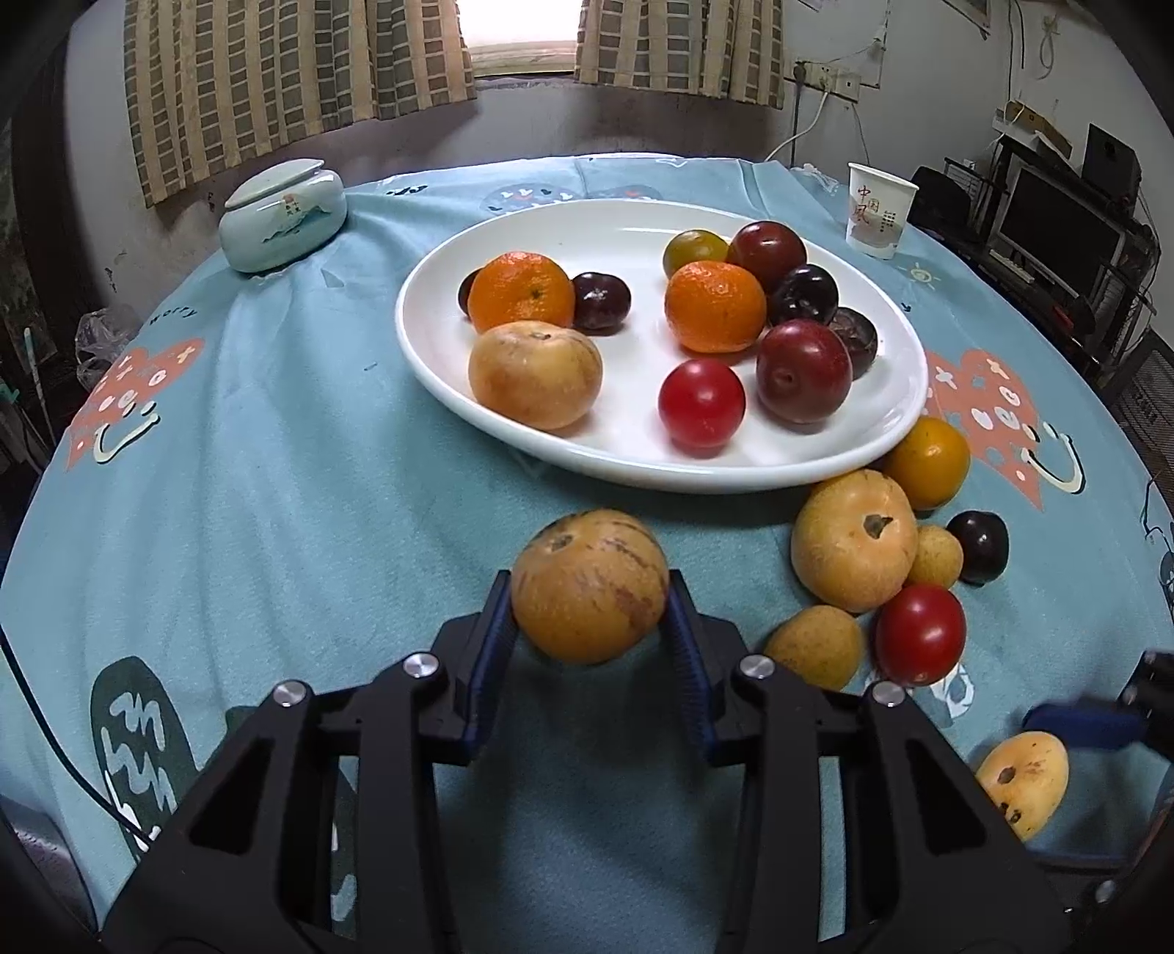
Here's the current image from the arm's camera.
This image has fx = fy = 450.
### Seen from the camera, does reaching the big yellow fruit located at (855, 540) from its left put the hand between the lidded ceramic jar and the big yellow fruit located at (855, 540)?
a: no
b: yes
b

### Which has fewer pixel columns between it and the image's right edge: the striped orange-brown fruit located at (584, 573) or the paper cup?
a: the striped orange-brown fruit
b: the paper cup
b

### If a horizontal line swept up the image from its bottom edge, which would it touch first, the lidded ceramic jar or the striped orange-brown fruit located at (584, 573)?
a: the striped orange-brown fruit
b: the lidded ceramic jar
a

### Going from the top of the image toward the bottom, which do you get to later: the paper cup or the big yellow fruit located at (855, 540)?
a: the big yellow fruit
b: the paper cup
a

### Would an on-camera flash light the striped orange-brown fruit located at (584, 573) less strongly than the paper cup?
a: yes
b: no
b

### Sorting by position in the frame with the highest in the image listed first, which of the paper cup or the red tomato located at (919, 635) comes first?
a: the red tomato
b: the paper cup
b

